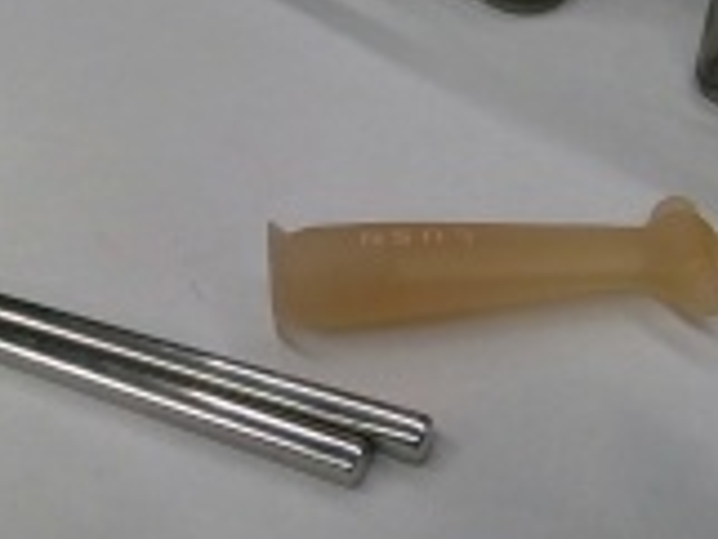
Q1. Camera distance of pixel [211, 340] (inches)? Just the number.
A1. 7.1

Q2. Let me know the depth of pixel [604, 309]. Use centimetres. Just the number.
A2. 18.1

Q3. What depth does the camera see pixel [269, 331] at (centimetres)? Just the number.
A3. 18.1

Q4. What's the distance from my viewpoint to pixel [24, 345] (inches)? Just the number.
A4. 7.1

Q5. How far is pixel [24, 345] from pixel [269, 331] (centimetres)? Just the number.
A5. 4.7

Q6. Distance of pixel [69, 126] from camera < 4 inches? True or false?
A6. false

